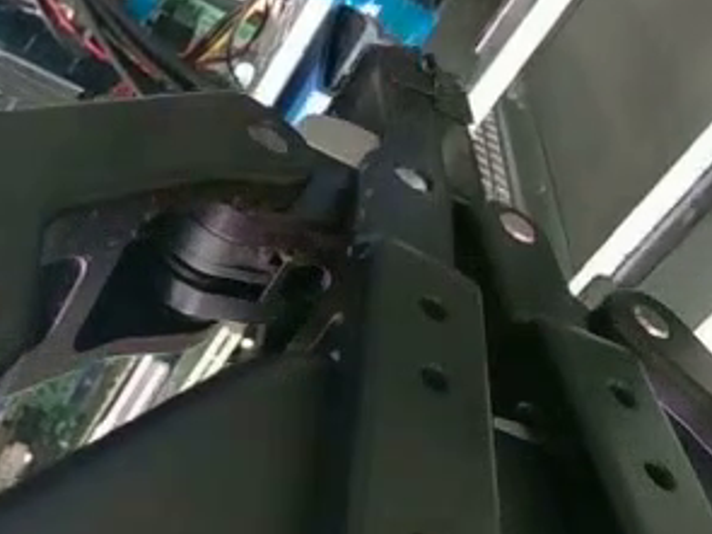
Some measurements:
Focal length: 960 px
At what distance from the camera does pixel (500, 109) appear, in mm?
Estimated at 346 millimetres.

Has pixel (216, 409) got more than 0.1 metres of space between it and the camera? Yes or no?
No

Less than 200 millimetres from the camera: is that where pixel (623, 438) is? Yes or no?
Yes

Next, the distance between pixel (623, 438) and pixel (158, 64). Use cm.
Roughly 21.9 centimetres.

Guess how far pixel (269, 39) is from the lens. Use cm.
About 24.7 centimetres.

